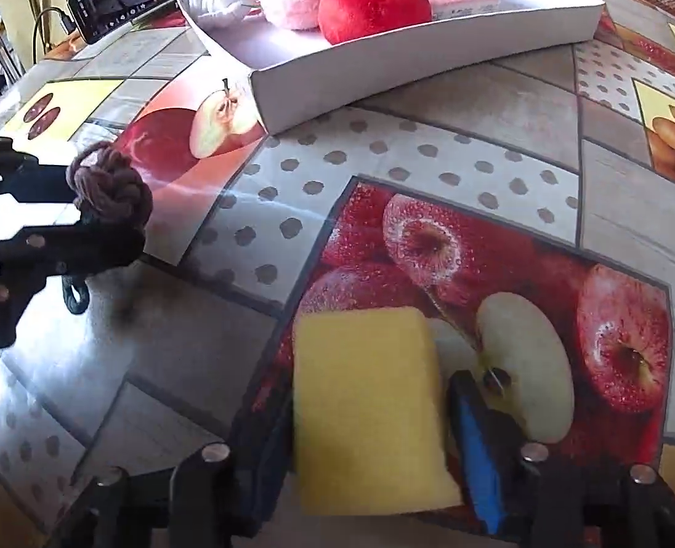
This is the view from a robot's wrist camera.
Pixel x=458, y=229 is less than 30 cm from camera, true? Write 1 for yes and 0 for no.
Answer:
1
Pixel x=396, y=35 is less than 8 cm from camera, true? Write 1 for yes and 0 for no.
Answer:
0
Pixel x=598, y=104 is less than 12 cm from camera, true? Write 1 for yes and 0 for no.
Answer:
0
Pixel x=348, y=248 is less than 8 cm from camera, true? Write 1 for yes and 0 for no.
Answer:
0
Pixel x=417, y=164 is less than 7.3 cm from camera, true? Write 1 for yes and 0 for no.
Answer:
0
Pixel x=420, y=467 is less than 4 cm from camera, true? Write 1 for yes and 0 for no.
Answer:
0
